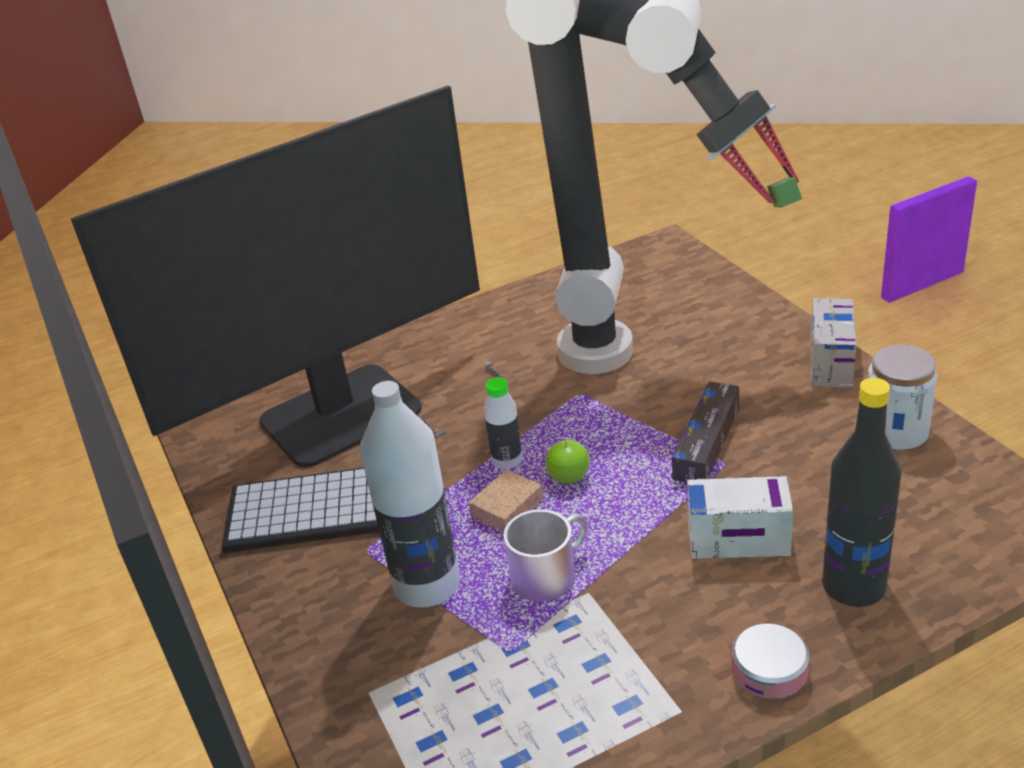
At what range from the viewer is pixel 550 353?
72.56 inches

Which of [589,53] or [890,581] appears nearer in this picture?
[890,581]

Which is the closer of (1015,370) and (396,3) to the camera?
(1015,370)

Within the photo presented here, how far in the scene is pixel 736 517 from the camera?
4.561 feet

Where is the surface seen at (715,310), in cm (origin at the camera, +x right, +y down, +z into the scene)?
(34.3, -12.4, 189.4)

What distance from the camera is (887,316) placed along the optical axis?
340.0cm

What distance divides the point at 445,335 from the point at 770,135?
2.121 ft

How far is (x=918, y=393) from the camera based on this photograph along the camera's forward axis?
4.918 ft

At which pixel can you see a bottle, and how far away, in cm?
(502,425), 157.0 cm

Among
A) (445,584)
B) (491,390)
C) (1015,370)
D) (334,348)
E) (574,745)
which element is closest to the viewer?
(574,745)

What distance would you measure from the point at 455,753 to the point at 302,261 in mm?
722

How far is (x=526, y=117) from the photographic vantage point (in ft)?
15.904

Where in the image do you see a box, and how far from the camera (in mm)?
(705, 432), 1570 mm

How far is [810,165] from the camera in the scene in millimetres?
4255

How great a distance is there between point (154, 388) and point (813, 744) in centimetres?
147.2

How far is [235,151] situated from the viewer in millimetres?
4944

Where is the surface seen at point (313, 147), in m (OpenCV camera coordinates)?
(-0.270, -0.321, 1.527)

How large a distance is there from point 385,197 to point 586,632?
688mm

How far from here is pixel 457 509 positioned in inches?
61.32
